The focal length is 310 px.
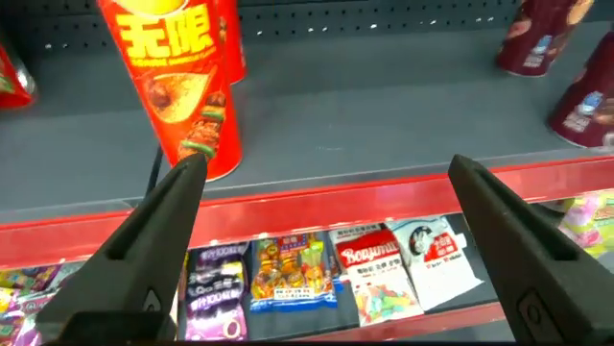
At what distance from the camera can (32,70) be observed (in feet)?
1.366

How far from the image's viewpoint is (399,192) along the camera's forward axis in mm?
278

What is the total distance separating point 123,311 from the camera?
0.064m

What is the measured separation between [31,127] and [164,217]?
35.3cm

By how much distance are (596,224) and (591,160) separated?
47.2 centimetres

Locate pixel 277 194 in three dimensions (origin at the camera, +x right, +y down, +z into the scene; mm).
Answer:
(-22, 14, 263)

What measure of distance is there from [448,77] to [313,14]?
0.695ft

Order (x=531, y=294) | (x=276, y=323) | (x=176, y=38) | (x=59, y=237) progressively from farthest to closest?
(x=276, y=323) > (x=59, y=237) > (x=176, y=38) > (x=531, y=294)

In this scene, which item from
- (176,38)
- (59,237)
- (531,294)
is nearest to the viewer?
(531,294)

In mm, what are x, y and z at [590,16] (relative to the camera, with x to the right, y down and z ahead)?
(485, -272, 531)

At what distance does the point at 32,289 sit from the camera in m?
0.615

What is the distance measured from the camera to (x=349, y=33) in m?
0.484

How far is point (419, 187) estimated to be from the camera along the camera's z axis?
0.279 m

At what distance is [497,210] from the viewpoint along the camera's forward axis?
3.73 inches

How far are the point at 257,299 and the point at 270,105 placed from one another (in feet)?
1.278

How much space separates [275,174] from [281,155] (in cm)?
2.7

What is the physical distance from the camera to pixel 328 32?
47.8 cm

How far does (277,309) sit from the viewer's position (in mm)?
587

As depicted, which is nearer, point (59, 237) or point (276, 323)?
point (59, 237)

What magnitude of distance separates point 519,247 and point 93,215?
0.961 feet

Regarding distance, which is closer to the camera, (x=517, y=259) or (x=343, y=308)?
(x=517, y=259)

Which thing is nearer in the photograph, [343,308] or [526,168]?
[526,168]

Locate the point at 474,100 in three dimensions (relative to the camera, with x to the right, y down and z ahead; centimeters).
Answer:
(19.7, -8.9, 36.2)
